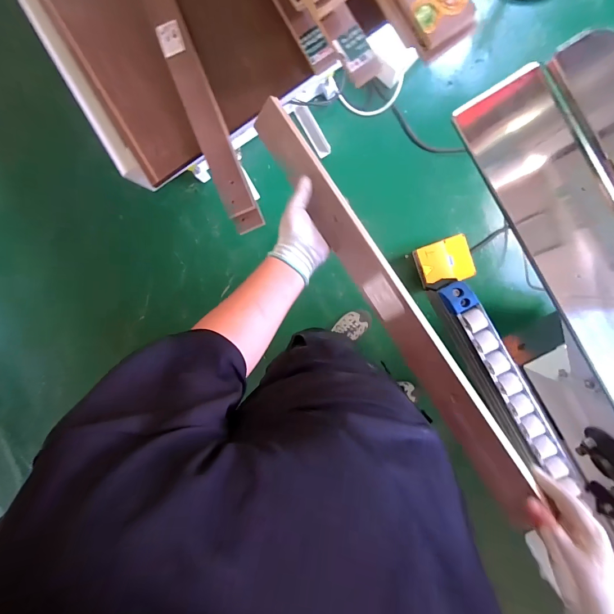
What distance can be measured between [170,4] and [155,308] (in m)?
1.189

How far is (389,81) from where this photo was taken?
1287 millimetres

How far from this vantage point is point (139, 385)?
29.6 centimetres

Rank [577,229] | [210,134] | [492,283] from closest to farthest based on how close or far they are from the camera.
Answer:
[210,134], [577,229], [492,283]

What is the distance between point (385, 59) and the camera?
1.244 metres

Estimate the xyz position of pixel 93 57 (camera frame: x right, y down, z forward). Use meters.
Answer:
(-0.442, -0.518, 0.656)

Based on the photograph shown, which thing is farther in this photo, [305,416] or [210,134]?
[210,134]

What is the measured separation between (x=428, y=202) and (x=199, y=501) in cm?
159.3

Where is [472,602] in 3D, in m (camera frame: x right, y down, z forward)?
(0.128, 0.230, 0.246)

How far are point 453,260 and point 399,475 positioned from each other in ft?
3.838

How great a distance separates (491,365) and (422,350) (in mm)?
131

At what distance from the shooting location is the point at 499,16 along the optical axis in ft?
4.413

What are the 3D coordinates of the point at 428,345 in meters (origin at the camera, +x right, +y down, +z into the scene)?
(0.174, 0.055, 0.452)

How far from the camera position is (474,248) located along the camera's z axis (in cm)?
142.9

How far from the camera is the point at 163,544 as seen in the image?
14.5cm

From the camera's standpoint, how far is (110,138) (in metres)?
0.706

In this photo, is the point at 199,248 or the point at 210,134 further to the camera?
the point at 199,248

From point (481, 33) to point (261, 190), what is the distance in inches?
44.80

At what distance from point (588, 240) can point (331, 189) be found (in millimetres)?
1110

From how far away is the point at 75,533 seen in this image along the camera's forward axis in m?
0.144

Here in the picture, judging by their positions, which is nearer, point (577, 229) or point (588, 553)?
point (588, 553)

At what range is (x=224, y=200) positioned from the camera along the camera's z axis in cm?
64.0

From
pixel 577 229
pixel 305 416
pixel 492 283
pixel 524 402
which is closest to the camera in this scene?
pixel 305 416
